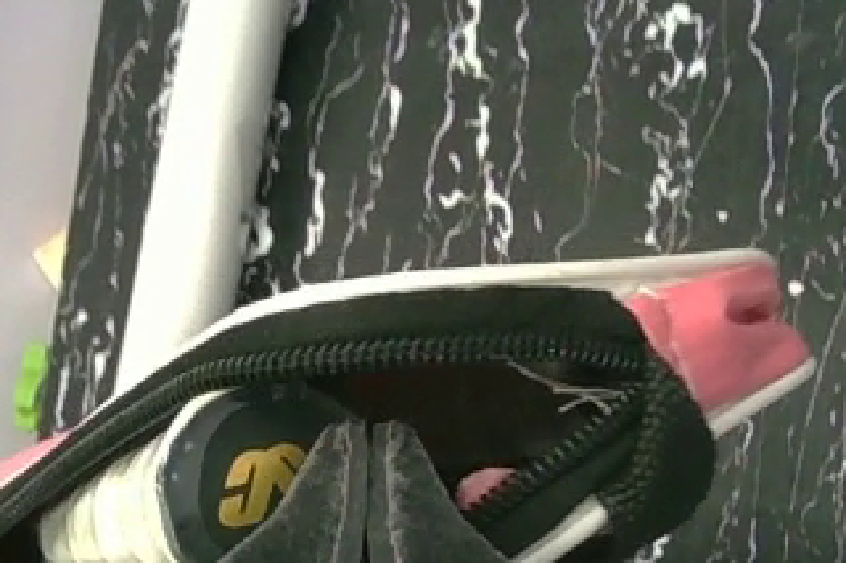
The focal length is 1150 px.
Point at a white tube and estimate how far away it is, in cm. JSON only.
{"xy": [212, 104], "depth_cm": 71.5}
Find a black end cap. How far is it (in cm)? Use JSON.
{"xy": [173, 487], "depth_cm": 15.5}
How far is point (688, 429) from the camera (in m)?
0.15
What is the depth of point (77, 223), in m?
0.90
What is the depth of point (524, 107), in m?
0.60
